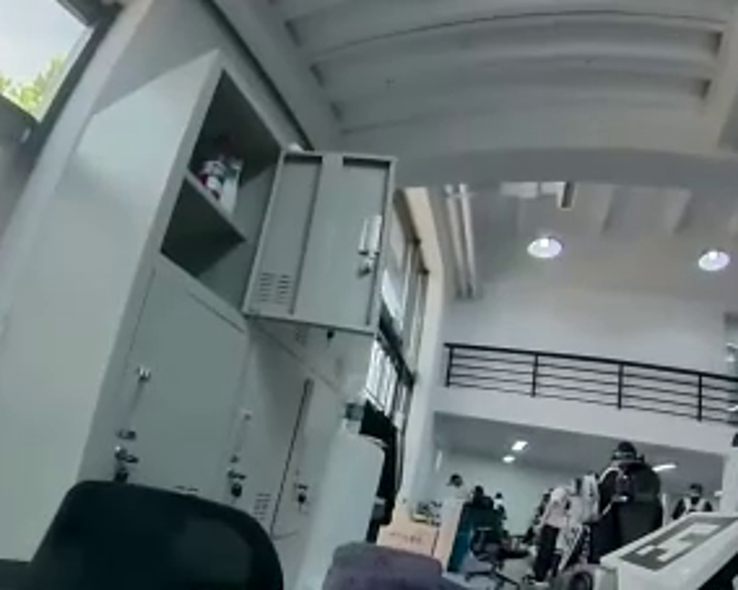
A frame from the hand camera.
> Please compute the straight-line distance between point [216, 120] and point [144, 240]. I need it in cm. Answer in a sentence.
As the crow flies, point [216, 120] to point [144, 240] is 45.5 cm.
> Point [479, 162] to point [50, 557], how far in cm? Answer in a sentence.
The straight-line distance between point [479, 162] and point [50, 557] is 230.2 cm.
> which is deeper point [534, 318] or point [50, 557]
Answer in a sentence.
When point [534, 318] and point [50, 557] are compared by camera distance, the farther is point [534, 318].
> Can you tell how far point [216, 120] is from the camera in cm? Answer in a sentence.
From the viewpoint of this photo, point [216, 120] is 85.8 cm away.
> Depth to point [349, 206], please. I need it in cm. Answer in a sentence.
The scene depth at point [349, 206] is 91.2 cm.
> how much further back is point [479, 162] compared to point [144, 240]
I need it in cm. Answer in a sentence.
The camera's distance to point [479, 162] is greater than its distance to point [144, 240] by 162.5 cm.
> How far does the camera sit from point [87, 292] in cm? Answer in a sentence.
Along the camera's viewing axis, point [87, 292] is 52.7 cm out.
